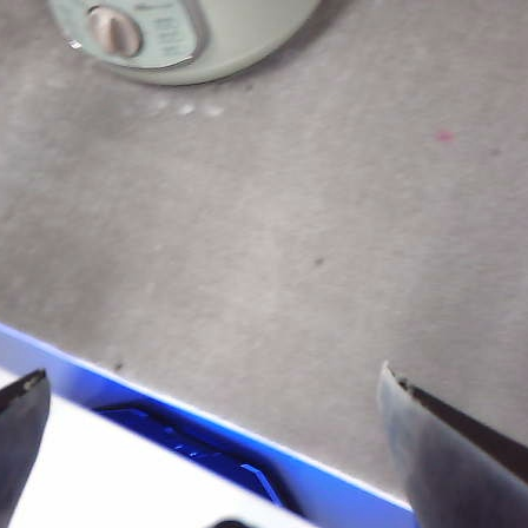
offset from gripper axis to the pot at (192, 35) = 21 mm to the left, then 97 mm up.
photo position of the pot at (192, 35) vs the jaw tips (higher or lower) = Higher.
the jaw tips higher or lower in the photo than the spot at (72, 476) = Higher.
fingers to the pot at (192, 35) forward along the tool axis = 290 mm.
